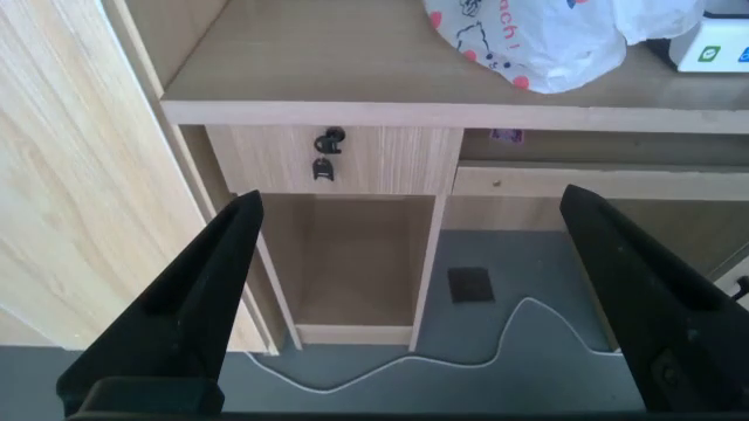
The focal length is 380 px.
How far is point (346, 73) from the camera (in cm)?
39.5
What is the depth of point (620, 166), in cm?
44.3
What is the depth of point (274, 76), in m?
0.390
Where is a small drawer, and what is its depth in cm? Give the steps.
Position in the image: (393, 159)
Opposite edges: (217, 159), (456, 162)
Span in the image = sqrt((456 - 217)^2 + (162 - 159)^2) = 239 px
Actual span: about 26.7 cm
Distance = focal length * actual span / span in the image = 380 * 26.7 / 239 = 42.5 cm
